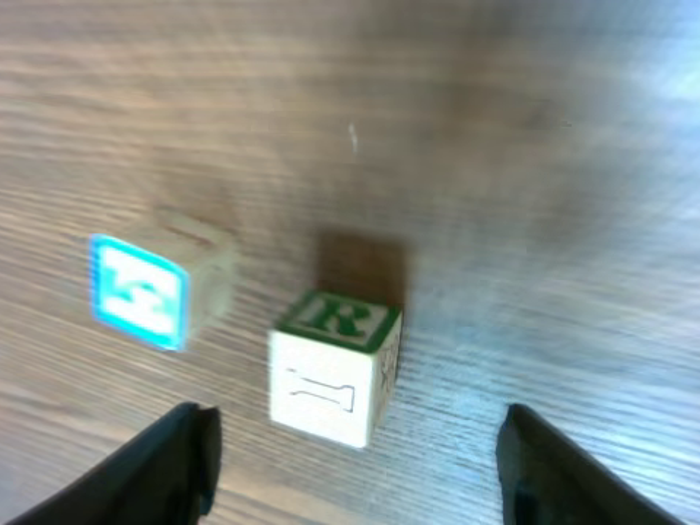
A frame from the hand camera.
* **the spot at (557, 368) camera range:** 5.1 in
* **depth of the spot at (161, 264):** 5.1 in
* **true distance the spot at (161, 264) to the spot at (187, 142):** 1.7 in
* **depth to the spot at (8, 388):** 9.4 in
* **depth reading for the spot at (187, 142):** 5.8 in
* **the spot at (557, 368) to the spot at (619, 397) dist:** 0.7 in
